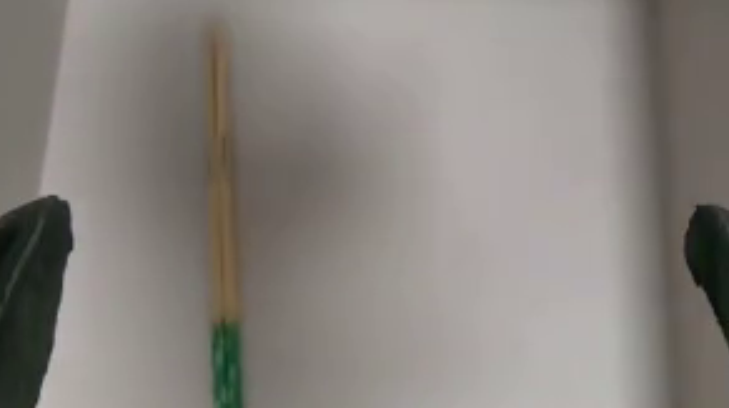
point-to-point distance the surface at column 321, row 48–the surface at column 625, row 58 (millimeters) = 160
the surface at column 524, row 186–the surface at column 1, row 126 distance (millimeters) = 256
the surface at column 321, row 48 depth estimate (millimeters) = 445
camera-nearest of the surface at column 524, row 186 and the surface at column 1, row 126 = surface at column 1, row 126
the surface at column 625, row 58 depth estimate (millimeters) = 439
